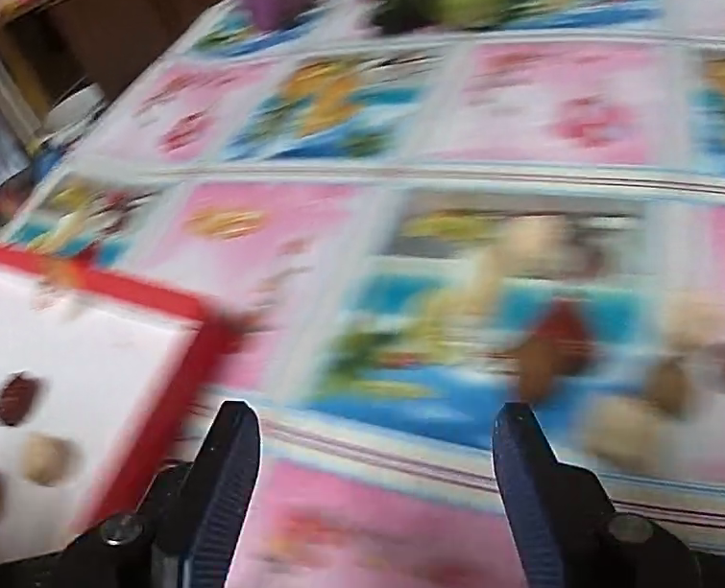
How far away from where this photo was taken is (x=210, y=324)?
244 mm

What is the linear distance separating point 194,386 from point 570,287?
0.158 meters

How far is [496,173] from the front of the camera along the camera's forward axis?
28.0cm

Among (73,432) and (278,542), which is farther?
(73,432)

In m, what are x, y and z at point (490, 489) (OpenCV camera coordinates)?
(0.041, 0.065, 0.184)

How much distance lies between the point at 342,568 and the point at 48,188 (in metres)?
0.370

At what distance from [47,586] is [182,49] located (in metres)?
0.533

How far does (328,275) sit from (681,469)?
17.1 cm

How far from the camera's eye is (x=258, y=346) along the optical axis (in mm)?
256

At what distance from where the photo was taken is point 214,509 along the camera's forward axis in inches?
3.48

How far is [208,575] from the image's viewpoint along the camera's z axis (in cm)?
8.1

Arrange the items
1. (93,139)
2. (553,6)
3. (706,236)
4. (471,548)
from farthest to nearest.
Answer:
1. (93,139)
2. (553,6)
3. (706,236)
4. (471,548)

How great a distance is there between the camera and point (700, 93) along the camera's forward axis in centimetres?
27.1

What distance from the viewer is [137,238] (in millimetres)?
342

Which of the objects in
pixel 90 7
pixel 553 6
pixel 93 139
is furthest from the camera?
pixel 90 7

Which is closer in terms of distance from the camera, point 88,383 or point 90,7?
point 88,383

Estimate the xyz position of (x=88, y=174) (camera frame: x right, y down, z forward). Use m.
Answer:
(-0.209, -0.089, 0.411)

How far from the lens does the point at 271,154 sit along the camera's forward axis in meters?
0.353

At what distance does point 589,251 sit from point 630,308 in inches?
1.33

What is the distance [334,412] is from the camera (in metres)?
0.222

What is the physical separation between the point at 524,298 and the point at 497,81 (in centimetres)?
16.7

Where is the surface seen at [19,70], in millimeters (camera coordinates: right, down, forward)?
(-1241, -785, 1761)

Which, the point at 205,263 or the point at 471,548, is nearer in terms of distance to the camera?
the point at 471,548
